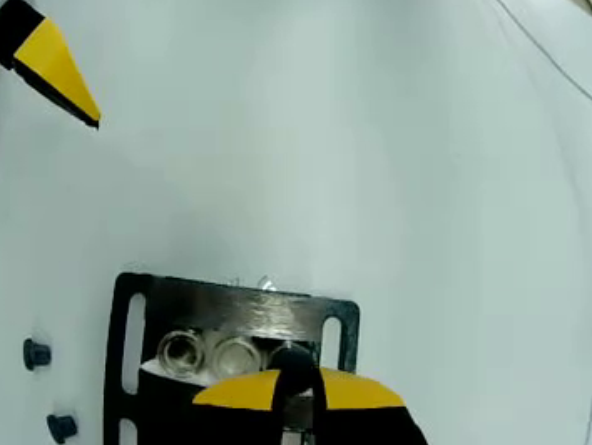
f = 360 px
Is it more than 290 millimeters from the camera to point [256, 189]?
Nope
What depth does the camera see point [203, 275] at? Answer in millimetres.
192 millimeters
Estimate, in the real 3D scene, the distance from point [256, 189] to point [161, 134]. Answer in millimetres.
72 millimeters
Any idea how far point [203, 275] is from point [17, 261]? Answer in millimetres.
124 millimeters
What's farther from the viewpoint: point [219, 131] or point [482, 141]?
Point [482, 141]
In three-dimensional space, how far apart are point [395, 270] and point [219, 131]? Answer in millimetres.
140 millimeters
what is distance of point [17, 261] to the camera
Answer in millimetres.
171 millimeters
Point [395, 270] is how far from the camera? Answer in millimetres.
210 millimeters
